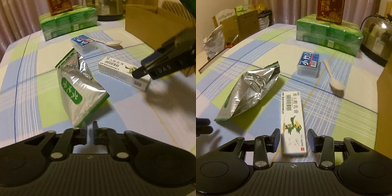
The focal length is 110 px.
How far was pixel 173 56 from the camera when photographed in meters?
0.108

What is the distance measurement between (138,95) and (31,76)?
29.9 centimetres

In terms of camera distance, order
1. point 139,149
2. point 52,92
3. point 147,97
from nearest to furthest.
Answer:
point 139,149, point 147,97, point 52,92

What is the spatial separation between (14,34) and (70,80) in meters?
1.420

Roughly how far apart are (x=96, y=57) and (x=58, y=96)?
0.537 feet

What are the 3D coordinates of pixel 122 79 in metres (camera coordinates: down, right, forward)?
(-0.042, 0.056, 0.255)

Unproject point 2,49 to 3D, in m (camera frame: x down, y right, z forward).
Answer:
(-0.636, -1.223, 0.947)

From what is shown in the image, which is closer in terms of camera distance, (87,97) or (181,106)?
(87,97)

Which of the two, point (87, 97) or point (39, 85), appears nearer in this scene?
point (87, 97)

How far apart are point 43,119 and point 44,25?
1.285 feet

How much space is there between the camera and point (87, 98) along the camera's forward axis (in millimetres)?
177

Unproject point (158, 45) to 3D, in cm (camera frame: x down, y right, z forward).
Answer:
(-17.3, 20.7, 30.8)

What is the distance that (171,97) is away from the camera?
0.726ft

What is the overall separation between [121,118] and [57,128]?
0.121 metres

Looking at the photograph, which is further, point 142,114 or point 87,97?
point 142,114

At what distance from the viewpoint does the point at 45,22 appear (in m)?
0.349

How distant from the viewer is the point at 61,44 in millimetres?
381

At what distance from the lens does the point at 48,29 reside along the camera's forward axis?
379mm

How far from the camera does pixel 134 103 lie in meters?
0.221

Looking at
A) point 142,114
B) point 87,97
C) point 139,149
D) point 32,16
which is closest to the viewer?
point 139,149

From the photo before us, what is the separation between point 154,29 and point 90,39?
0.219 meters

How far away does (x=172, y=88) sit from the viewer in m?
0.237

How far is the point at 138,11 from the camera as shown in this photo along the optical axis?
0.965 ft
